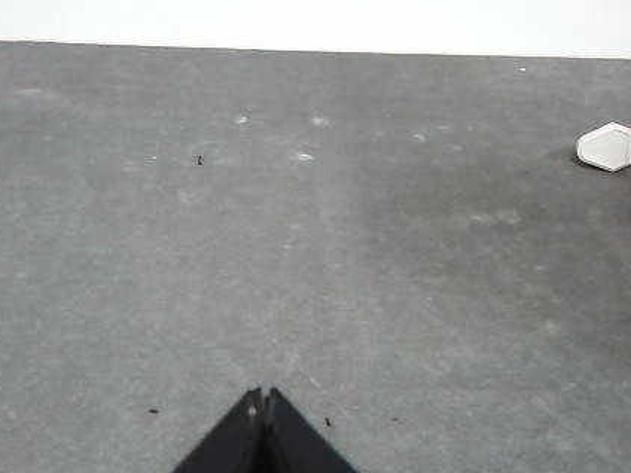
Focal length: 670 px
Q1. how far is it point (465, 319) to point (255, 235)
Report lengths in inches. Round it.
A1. Approximately 5 inches.

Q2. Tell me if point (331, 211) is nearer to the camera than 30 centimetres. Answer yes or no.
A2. No.

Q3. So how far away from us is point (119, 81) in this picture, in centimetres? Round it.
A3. Approximately 59 centimetres.

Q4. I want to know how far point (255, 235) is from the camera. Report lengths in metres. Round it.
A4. Approximately 0.39 metres.

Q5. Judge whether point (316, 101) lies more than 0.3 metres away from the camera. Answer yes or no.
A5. Yes.

